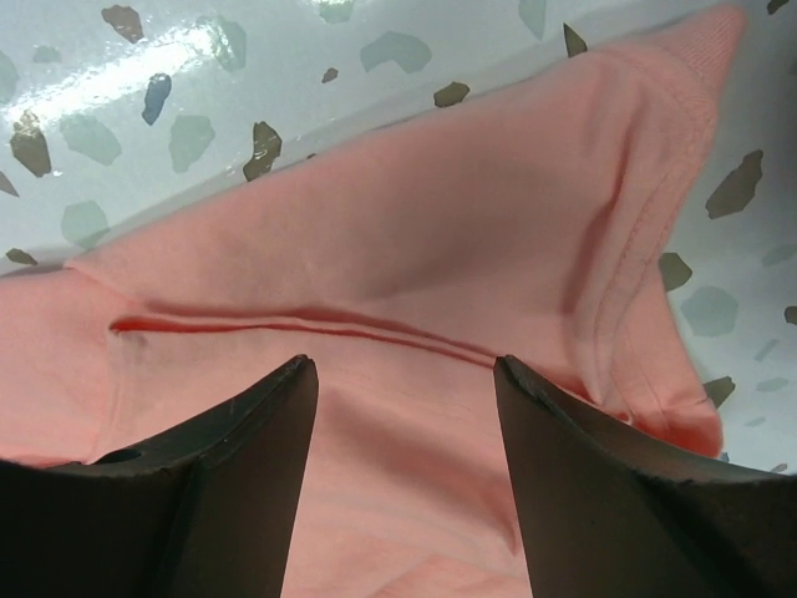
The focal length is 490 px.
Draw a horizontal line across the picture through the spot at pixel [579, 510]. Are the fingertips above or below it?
above
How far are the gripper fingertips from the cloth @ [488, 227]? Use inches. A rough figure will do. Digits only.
2
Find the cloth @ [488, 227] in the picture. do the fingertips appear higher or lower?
lower
